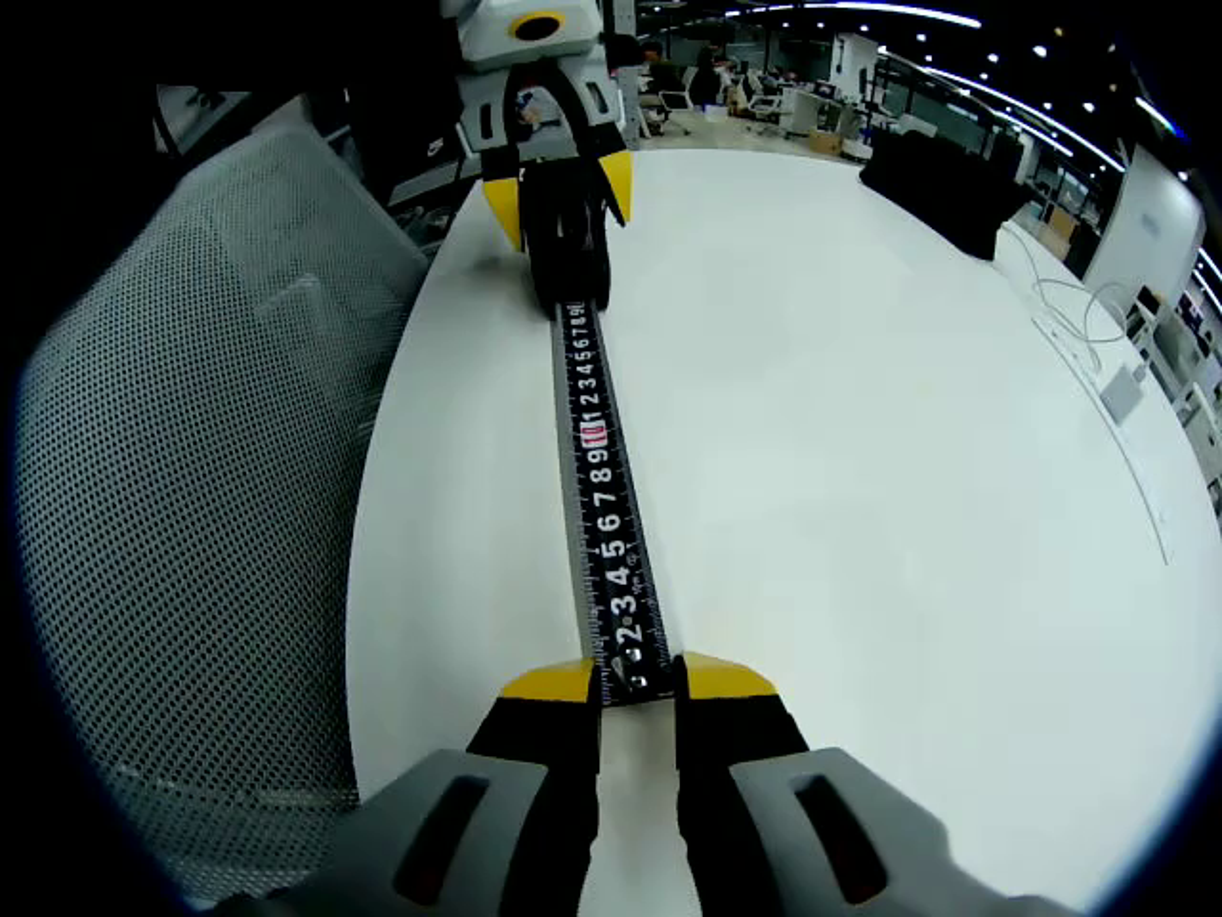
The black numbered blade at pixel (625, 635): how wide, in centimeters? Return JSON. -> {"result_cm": 2.4}
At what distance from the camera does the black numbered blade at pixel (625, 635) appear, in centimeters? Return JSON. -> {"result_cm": 12.3}
